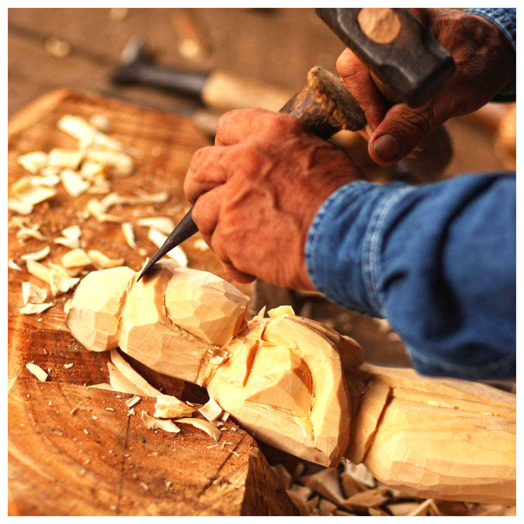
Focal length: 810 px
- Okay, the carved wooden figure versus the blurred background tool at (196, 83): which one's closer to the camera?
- The carved wooden figure.
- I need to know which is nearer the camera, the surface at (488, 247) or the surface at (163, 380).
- The surface at (488, 247).
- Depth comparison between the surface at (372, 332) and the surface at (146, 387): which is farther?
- The surface at (372, 332).
